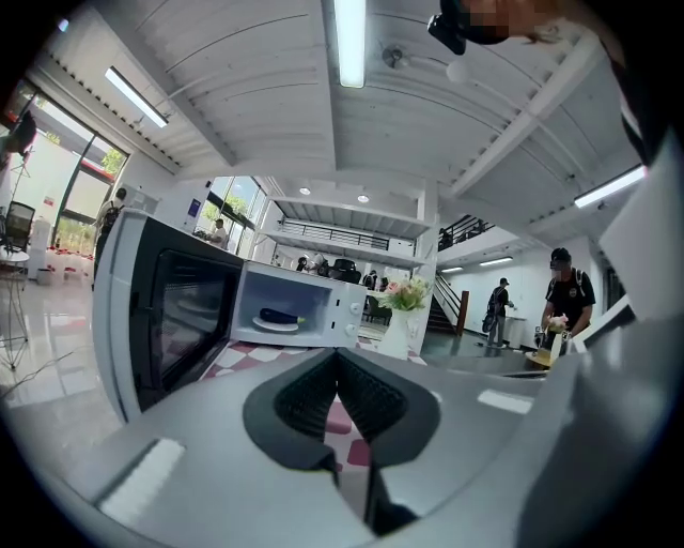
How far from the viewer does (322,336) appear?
522 mm

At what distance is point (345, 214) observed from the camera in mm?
1811

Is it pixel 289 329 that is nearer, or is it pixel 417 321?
pixel 289 329

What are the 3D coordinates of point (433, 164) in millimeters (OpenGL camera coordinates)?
(1296, 1481, -1836)

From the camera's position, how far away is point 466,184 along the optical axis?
1.740m

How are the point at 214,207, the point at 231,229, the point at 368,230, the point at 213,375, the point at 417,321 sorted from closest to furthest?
the point at 213,375
the point at 417,321
the point at 368,230
the point at 214,207
the point at 231,229

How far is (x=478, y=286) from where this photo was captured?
398.9 cm

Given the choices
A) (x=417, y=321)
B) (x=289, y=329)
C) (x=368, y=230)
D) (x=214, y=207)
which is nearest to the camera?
(x=289, y=329)

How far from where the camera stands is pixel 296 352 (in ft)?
1.512

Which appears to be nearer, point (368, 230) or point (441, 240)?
point (368, 230)

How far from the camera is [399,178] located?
2.197 metres

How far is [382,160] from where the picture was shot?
2.025 metres

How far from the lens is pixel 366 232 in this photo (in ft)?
7.267

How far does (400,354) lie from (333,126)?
2254 millimetres

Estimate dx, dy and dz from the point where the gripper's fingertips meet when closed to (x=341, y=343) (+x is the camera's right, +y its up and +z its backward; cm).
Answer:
(-0.5, -19.7, -41.5)

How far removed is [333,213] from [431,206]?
1.410 m

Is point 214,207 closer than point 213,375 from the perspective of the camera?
No

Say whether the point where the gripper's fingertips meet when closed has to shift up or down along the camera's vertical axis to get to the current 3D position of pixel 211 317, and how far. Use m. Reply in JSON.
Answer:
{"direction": "down", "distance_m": 0.038}

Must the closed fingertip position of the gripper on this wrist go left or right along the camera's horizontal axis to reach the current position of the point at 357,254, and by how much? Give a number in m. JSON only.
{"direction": "right", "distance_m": 0.185}

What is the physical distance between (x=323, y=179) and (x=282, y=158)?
2.677ft

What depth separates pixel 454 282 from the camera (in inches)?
191.14

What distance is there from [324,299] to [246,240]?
5.400 metres

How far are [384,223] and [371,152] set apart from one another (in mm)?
1095

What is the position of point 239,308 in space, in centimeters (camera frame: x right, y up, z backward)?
(-29.0, -11.1, -41.4)

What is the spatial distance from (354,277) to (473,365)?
87.03 inches

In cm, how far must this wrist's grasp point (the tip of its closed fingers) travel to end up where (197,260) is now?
21.7

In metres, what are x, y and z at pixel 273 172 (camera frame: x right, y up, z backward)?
(-1.121, 1.615, -2.328)
